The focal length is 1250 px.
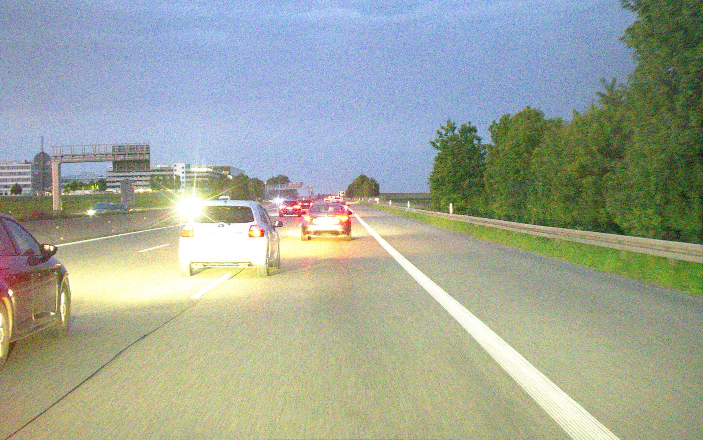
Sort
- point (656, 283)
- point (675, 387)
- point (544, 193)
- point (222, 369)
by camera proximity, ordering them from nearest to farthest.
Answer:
point (675, 387) → point (222, 369) → point (656, 283) → point (544, 193)

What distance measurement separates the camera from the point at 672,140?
3287 centimetres

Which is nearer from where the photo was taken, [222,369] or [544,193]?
[222,369]

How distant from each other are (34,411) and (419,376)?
11.1 ft

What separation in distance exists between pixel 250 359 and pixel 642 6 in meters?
25.0

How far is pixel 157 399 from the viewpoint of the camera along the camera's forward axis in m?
9.67

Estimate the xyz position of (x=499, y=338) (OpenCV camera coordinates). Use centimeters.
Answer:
(167, 136, 1395)

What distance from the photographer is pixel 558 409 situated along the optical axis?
30.5 ft

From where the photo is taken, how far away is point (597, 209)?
144 ft

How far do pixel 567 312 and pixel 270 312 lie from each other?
4.06 metres

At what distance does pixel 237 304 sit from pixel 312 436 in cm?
1027

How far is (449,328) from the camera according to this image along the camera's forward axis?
1499 centimetres

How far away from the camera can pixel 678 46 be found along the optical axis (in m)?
31.6

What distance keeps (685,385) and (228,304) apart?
923 cm

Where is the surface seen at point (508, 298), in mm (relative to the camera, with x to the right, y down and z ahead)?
(2498, 1284, 19678)

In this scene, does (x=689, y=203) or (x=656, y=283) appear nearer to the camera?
(x=656, y=283)

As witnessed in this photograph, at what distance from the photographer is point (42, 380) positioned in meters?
10.6

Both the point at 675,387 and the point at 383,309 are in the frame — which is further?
the point at 383,309

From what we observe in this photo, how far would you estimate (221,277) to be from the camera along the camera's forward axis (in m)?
24.4

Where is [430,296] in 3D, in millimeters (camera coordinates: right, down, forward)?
(1288, 1275, 19809)

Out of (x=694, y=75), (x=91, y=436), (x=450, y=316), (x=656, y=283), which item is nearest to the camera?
(x=91, y=436)

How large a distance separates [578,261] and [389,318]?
600 inches

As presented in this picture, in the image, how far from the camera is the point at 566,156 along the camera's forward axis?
48.2m
